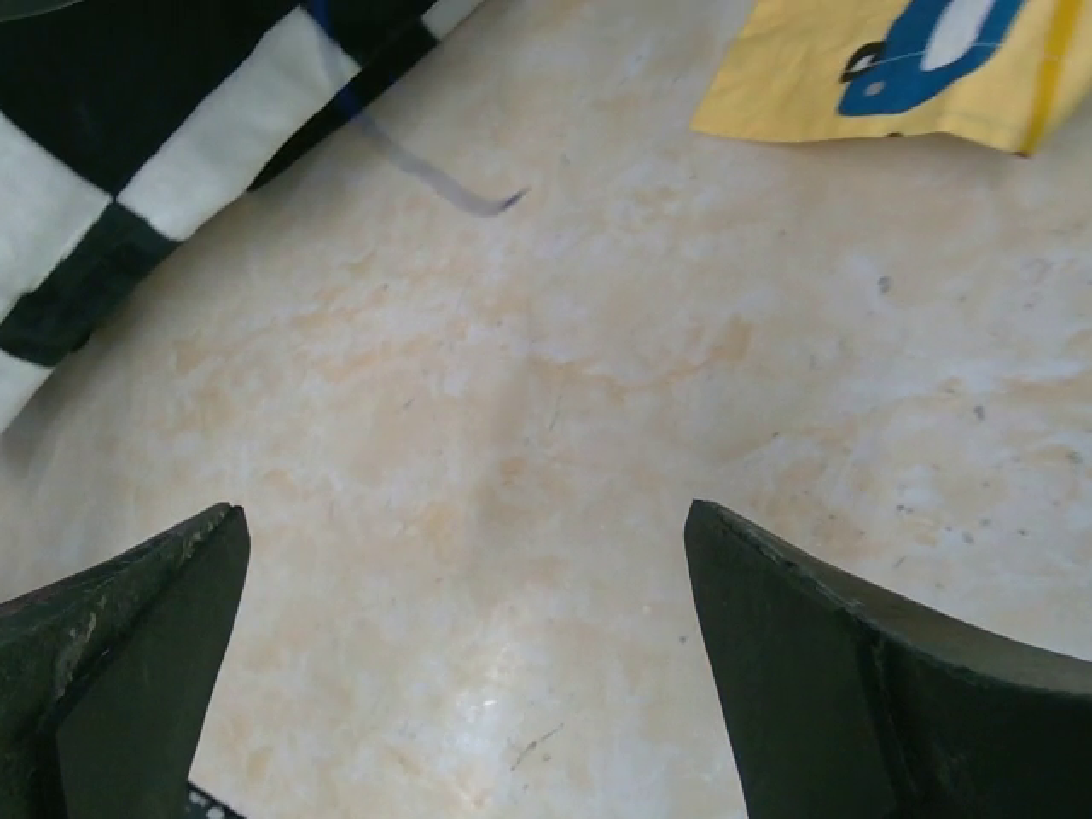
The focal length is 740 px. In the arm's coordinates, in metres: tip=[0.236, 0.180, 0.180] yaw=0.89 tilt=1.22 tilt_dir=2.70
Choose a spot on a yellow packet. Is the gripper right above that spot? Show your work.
Yellow packet: at (980, 69)
Spot straight below the gripper: (703, 569)
Gap right in the picture ≈ 0.113 m
Gap up in the picture ≈ 0.139 m
Picture right, in the arm's axes = (cos(yaw), sin(yaw)) = (cos(0.89), sin(0.89)) = (0.629, 0.777)
Picture up, in the arm's axes = (-sin(yaw), cos(yaw)) = (-0.777, 0.629)
Move = gap right × picture right + gap up × picture up = 0.113 × (0.629, 0.777) + 0.139 × (-0.777, 0.629) = (-0.037, 0.175) m
Target = tip + move = (0.236, 0.180) + (-0.037, 0.175) = (0.199, 0.355) m
Distance to move = √((-0.037)² + 0.175²) = 0.179 m
Lined up (within 0.02 m)? 0.179 ≥ 0.02, so no
